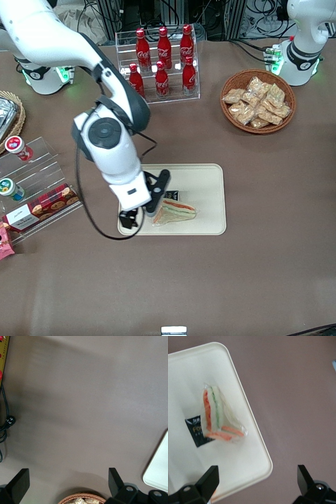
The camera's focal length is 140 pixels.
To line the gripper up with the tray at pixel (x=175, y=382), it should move 223 mm left and 125 mm up.
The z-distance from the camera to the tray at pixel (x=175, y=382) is 333 mm.
